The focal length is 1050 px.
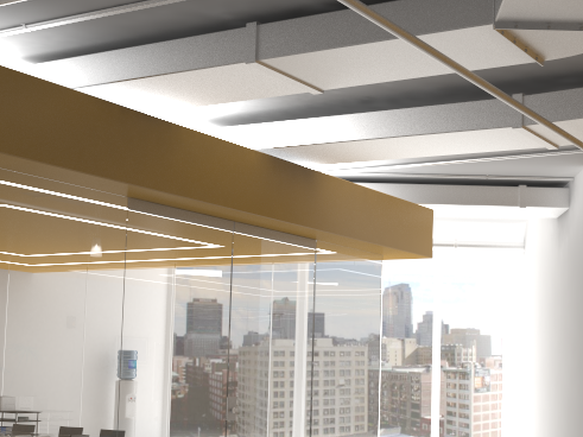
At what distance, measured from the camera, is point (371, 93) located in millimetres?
10916

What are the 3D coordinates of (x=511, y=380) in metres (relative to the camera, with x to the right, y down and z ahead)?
(4.36, 3.21, 20.53)

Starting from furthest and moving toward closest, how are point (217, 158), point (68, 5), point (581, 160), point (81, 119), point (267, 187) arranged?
point (581, 160)
point (267, 187)
point (217, 158)
point (81, 119)
point (68, 5)

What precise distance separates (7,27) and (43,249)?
6.34ft

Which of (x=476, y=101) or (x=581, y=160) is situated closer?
(x=476, y=101)

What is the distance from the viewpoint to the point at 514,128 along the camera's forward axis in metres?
10.0

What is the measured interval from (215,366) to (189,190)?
213 cm

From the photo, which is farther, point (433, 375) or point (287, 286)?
point (433, 375)

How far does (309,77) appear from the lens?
29.6ft

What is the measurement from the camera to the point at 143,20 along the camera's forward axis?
8.99 meters

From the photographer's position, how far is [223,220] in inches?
461

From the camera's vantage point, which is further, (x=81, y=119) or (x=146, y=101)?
(x=146, y=101)

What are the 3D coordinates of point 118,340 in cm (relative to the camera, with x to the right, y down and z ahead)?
(-166, 118, 1022)

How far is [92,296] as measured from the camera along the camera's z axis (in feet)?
32.7

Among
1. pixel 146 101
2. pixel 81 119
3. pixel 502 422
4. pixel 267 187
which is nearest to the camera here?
pixel 81 119

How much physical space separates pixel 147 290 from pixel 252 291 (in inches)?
69.7

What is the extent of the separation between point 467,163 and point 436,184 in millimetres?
1193

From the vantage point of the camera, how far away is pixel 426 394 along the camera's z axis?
21697mm

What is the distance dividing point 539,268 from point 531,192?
274cm

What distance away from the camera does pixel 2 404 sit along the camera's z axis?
9022 mm

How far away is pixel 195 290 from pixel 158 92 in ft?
8.07

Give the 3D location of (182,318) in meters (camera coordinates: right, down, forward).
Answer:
(-1.13, 1.05, 11.04)

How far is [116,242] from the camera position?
10.3 meters
